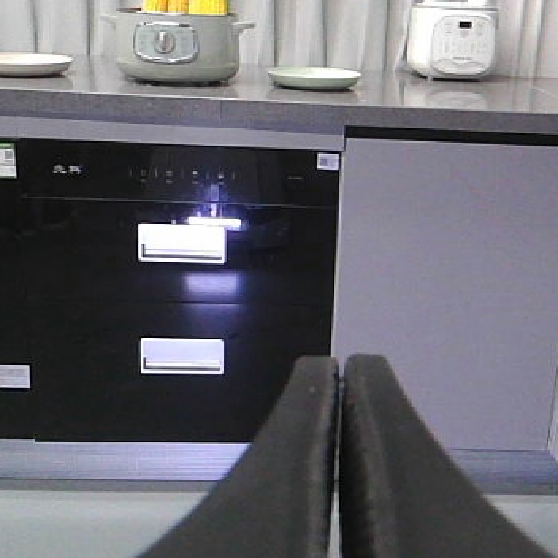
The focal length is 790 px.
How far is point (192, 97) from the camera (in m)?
1.417
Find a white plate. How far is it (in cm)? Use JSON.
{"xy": [0, 64], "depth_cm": 149.5}
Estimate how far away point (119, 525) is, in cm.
156.6
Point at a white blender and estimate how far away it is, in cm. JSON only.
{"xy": [455, 13], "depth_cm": 180.7}
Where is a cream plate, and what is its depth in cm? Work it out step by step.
Position in the image: (346, 76)
Edges: (271, 78), (359, 78)
Span in pixels = 359 - 271 = 88 px
Real span ≈ 17.4 cm
Distance = focal length × real span / span in pixels = 790 × 17.4 / 88 = 156.2 cm
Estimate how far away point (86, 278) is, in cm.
150.8
